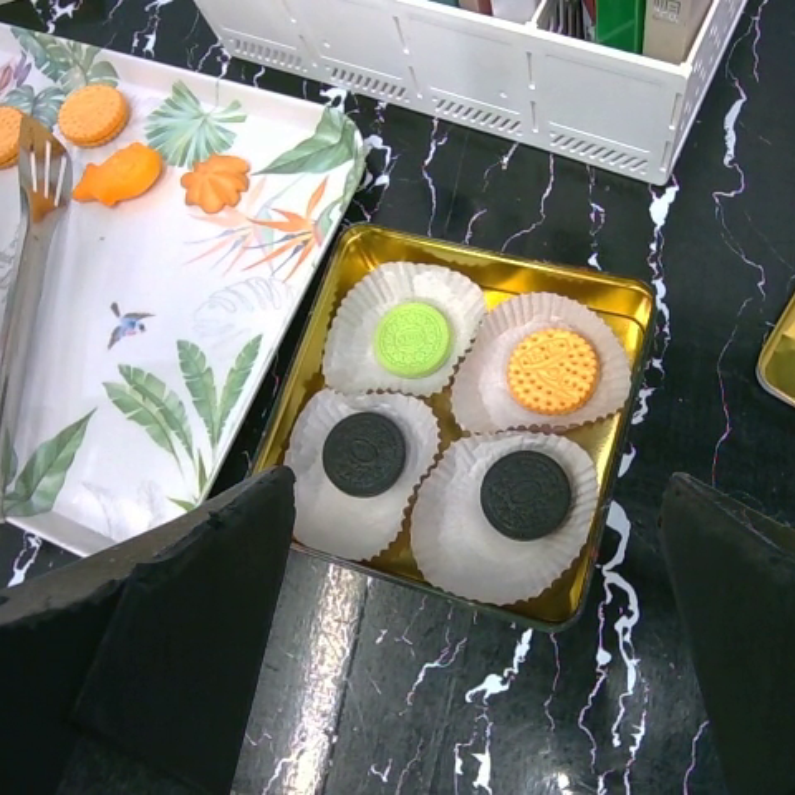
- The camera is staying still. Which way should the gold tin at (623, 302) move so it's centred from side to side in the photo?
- left
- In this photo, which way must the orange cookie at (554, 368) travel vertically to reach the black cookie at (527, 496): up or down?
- down
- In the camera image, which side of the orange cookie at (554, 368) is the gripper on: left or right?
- left
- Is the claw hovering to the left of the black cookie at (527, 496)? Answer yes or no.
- yes
